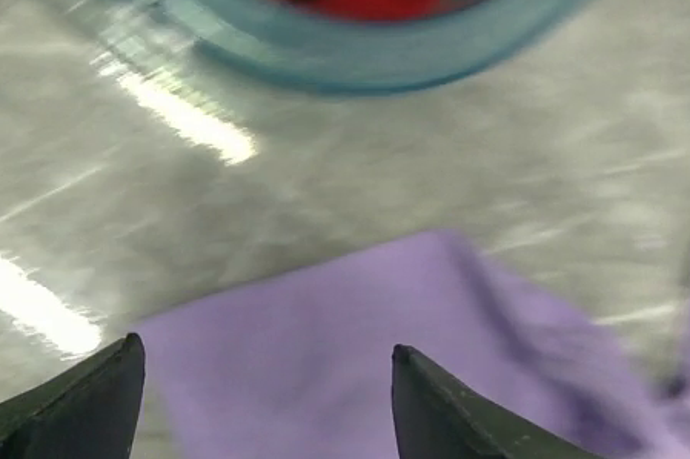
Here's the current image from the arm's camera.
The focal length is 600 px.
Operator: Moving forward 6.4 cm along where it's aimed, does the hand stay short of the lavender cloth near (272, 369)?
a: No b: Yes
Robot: a: No
